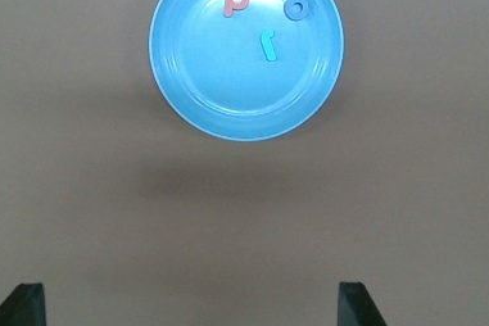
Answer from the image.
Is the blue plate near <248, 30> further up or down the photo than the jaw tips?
The blue plate near <248, 30> is further up in the photo.

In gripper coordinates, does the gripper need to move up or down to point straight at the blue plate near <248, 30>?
Move up.

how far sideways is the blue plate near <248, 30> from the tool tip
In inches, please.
About 1.4 in to the right.

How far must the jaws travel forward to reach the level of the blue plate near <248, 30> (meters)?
About 0.372 m along the axis.

